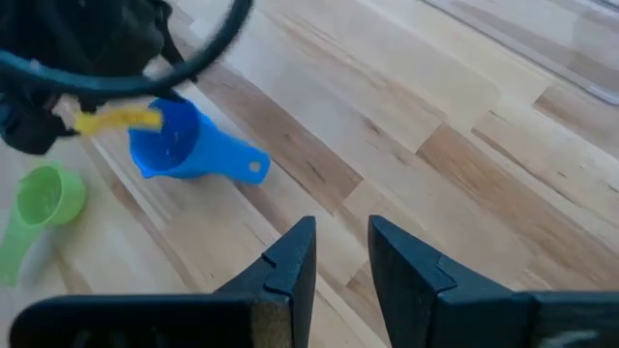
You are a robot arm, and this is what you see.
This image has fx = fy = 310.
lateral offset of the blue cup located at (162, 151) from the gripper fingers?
15.1cm left

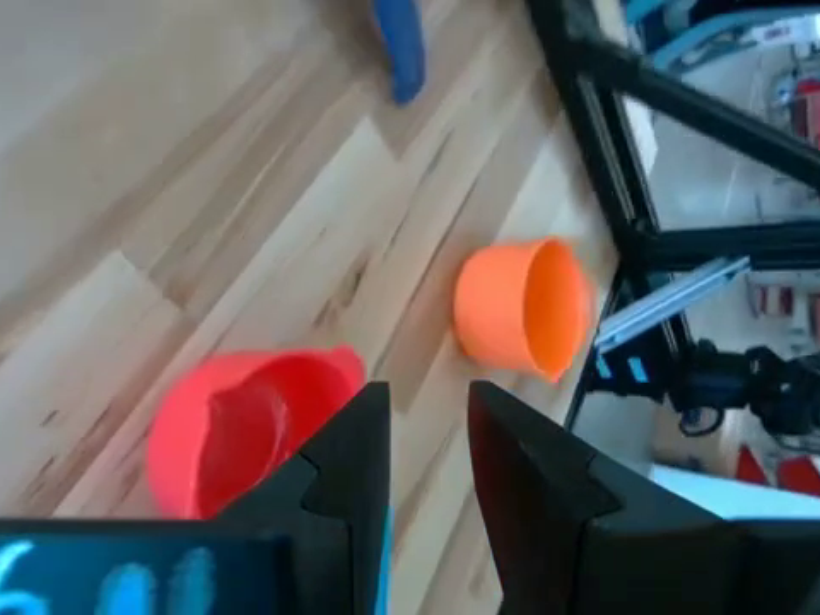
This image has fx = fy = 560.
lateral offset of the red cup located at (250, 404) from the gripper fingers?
6.8cm left

